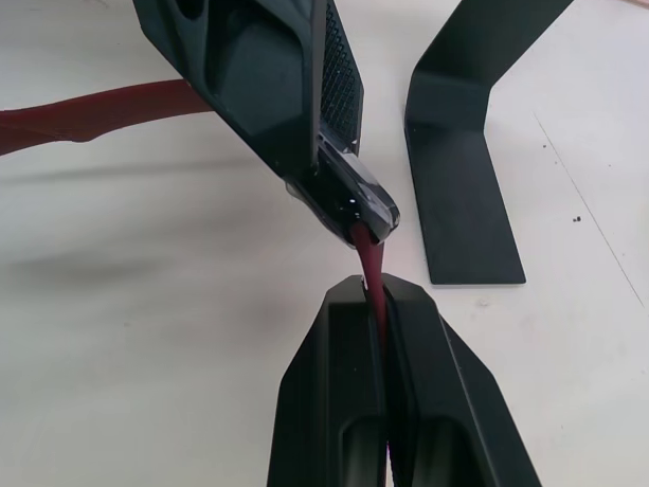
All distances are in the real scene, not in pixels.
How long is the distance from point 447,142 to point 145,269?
0.544 ft

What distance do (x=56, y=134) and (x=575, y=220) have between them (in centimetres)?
25.7

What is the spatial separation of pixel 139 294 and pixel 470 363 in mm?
122

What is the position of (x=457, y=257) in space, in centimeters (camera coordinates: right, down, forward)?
(6.5, 0.7, 20.4)

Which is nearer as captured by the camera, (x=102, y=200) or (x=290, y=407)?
(x=290, y=407)

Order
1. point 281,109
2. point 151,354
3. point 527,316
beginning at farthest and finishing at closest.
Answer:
point 527,316, point 151,354, point 281,109

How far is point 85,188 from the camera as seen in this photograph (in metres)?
0.158

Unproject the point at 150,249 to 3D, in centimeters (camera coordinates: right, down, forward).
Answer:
(-6.5, 0.2, 15.8)

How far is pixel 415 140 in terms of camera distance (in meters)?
0.225

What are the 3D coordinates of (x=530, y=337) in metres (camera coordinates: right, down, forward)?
(0.100, 0.045, 0.202)

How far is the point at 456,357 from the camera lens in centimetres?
6.8

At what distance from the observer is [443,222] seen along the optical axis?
21.0 centimetres

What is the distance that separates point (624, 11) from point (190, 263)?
43.7cm

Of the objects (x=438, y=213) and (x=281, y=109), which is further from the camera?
(x=438, y=213)

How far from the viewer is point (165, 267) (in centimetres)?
15.7

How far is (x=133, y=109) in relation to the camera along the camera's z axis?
0.284 ft

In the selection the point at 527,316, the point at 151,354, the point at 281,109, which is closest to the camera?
the point at 281,109

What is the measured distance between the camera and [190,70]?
0.201 feet

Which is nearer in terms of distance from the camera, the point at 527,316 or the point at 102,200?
the point at 102,200

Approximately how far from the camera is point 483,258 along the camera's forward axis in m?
0.209

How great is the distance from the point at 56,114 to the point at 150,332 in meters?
0.084

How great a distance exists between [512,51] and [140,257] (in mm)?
197

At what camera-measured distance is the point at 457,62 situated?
0.215 metres
